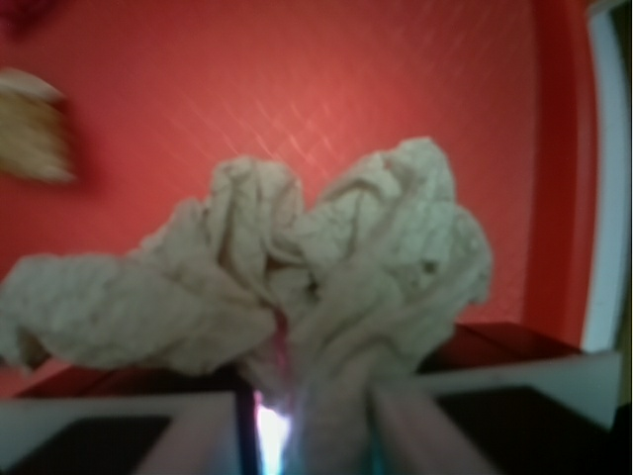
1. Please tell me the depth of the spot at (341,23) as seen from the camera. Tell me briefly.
It's roughly 10.9 centimetres from the lens.
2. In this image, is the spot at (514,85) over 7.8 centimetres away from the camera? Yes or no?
Yes
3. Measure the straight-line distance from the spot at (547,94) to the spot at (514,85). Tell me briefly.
I get 1.4 centimetres.
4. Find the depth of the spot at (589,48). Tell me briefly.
It's about 10.6 centimetres away.
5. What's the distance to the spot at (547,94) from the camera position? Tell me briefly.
That's 11.8 centimetres.
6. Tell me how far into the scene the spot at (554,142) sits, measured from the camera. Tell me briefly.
About 11.7 centimetres.
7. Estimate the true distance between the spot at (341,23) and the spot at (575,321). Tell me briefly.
That's roughly 13.9 centimetres.
